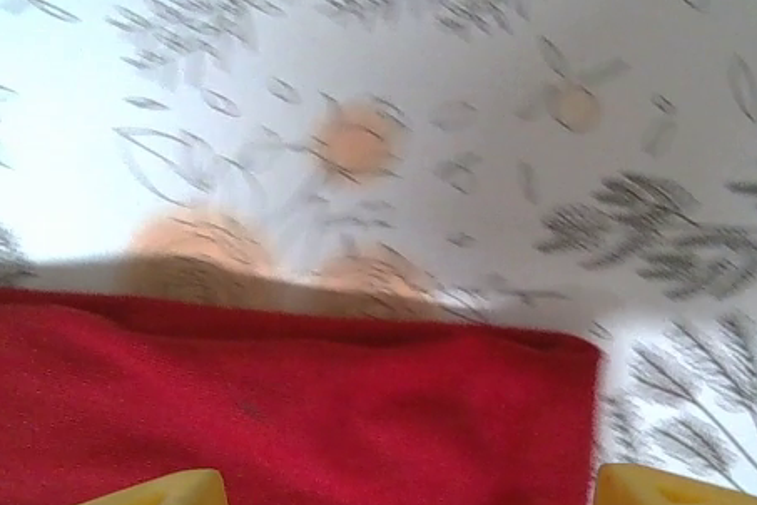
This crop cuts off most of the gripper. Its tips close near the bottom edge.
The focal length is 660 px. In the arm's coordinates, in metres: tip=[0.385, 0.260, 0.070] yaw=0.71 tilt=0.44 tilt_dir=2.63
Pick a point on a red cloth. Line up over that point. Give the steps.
Red cloth: pixel (403, 465)
Spot straight below the gripper: (442, 413)
Gap right in the picture ≈ -0.008 m
Gap up in the picture ≈ -0.011 m
Picture right, in the arm's axes = (cos(yaw), sin(yaw)) = (cos(0.71), sin(0.71)) = (0.758, 0.652)
Picture up, in the arm's axes = (-sin(yaw), cos(yaw)) = (-0.652, 0.758)
Move = gap right * picture right + gap up * picture up = -0.008 * (0.758, 0.652) + (-0.011) * (-0.652, 0.758) = (0.001, -0.014) m
New position = tip + move = (0.385, 0.260) + (0.001, -0.014) = (0.386, 0.246) m
Distance to move = sqrt(0.001^2 + (-0.014)^2) = 0.014 m
Lined up before the move (within 0.02 m)? 0.014 < 0.02, so yes
